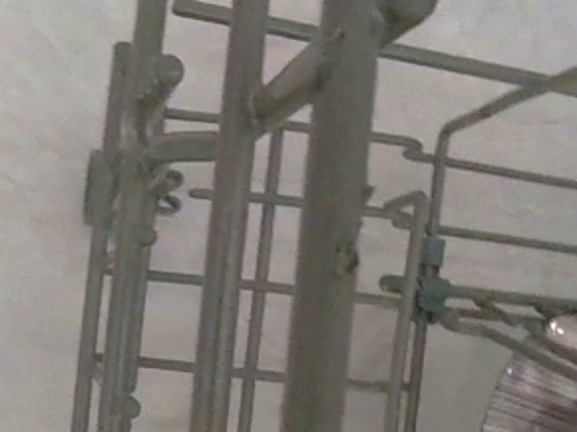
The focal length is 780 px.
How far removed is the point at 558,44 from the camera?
1.185 feet

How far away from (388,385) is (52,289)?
0.435ft

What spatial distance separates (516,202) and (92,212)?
0.180m

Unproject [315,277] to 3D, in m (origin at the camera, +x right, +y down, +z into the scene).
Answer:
(0.002, 0.005, 0.064)

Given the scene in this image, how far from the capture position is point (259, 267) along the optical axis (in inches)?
11.86

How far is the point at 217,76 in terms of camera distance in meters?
0.313

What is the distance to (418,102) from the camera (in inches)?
13.28

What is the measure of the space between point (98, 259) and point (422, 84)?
0.505 ft

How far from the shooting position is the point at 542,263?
0.348 meters

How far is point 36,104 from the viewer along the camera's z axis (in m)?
0.290

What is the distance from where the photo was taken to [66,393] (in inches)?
10.97

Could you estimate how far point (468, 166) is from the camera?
13.38 inches

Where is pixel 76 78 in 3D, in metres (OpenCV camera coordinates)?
(-0.079, -0.051, 0.296)

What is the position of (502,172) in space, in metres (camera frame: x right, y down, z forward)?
(0.091, -0.018, 0.344)

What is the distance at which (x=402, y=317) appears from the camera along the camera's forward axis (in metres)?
0.284
